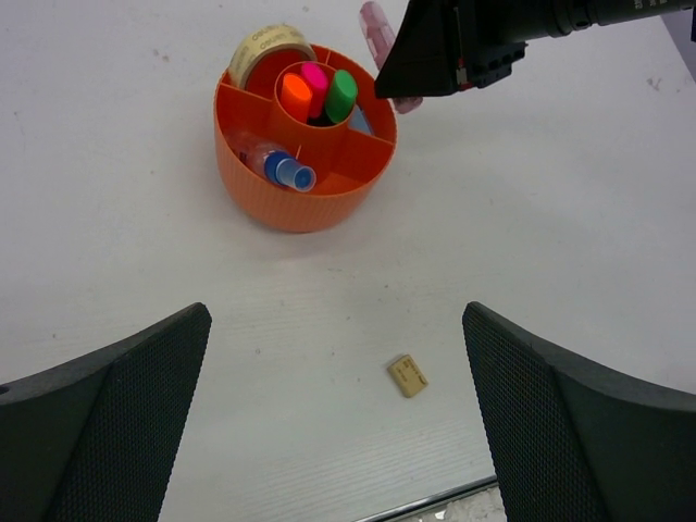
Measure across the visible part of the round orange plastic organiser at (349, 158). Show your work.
Real span ≈ 15.2 cm
Opposite edges: (218, 160), (395, 120)
Span in the image = √((395 - 218)² + (160 - 120)²) = 181 px
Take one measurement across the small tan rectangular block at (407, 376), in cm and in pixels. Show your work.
Real span ≈ 3.3 cm
Opposite edges: (397, 360), (418, 392)
Span in the image = √((418 - 397)² + (392 - 360)²) = 38 px
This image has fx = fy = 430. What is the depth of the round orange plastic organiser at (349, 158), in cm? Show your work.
Depth = focal length · real span / span in the image = 430 · 15.2 / 181 = 36.1 cm
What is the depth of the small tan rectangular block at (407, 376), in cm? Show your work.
Depth = focal length · real span / span in the image = 430 · 3.3 / 38 = 37.3 cm
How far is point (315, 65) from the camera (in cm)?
30.7
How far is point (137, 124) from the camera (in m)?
0.40
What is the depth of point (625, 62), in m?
0.64
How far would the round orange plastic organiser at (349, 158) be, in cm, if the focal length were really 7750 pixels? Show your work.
Depth = focal length · real span / span in the image = 7750 · 15.2 / 181 = 650.8 cm
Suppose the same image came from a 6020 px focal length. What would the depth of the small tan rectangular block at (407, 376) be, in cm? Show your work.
Depth = focal length · real span / span in the image = 6020 · 3.3 / 38 = 522.8 cm
